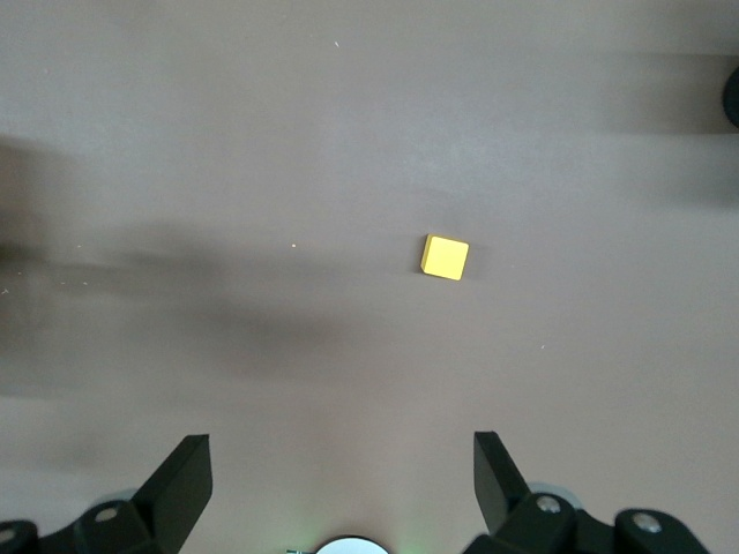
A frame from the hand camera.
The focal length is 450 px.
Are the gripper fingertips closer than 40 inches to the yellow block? Yes.
